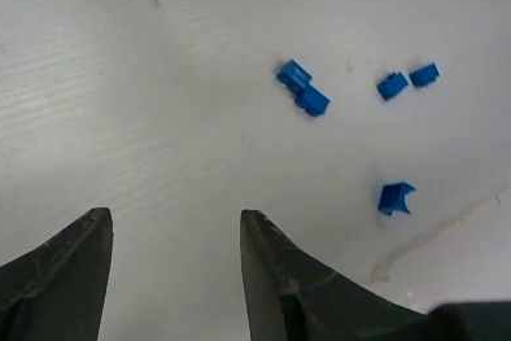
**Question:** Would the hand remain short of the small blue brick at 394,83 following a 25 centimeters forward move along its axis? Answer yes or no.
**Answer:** no

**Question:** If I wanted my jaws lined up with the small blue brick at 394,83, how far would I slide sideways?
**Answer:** To be in line with the small blue brick at 394,83, the fingertips should slide 11.9 centimeters to the right.

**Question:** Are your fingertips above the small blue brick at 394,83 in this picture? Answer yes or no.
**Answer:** No.

